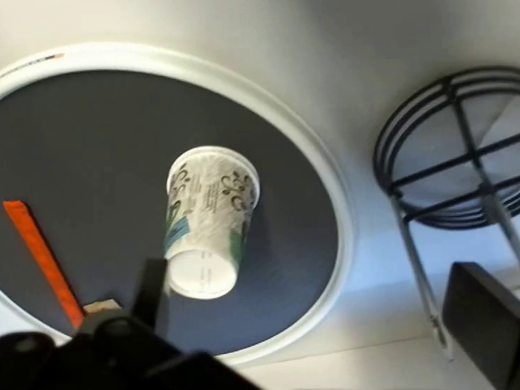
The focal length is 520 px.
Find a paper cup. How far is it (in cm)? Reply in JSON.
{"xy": [213, 177], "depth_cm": 45.8}
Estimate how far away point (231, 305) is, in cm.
63.3
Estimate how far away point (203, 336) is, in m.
0.676
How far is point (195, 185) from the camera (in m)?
0.454
